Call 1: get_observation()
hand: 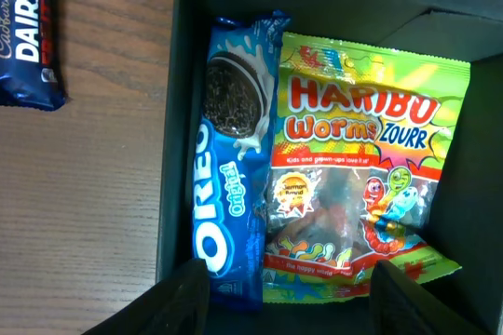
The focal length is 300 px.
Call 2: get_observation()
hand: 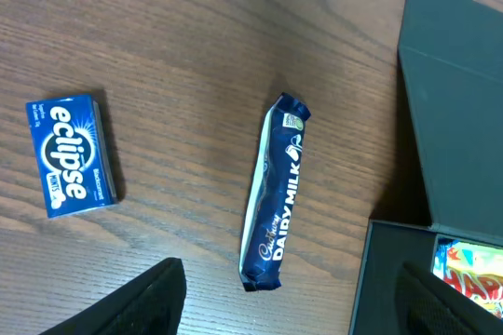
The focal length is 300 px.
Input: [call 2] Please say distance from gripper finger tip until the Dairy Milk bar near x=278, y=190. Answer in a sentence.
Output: The Dairy Milk bar near x=278, y=190 sits 12.9 cm from the gripper's fingertips.
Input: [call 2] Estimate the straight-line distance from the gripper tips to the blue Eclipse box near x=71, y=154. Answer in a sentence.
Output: The Euclidean distance from the gripper fingertips to the blue Eclipse box near x=71, y=154 is 17.7 cm.
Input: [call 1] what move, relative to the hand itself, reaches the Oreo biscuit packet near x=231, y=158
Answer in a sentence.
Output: The displacement from the fingertips to the Oreo biscuit packet near x=231, y=158 in the end-effector frame is 3.1 cm to the left, 0.1 cm up and 8.6 cm forward.
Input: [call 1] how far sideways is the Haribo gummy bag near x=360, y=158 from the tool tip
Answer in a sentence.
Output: The side offset from the fingertips to the Haribo gummy bag near x=360, y=158 works out to 5.0 cm to the right.
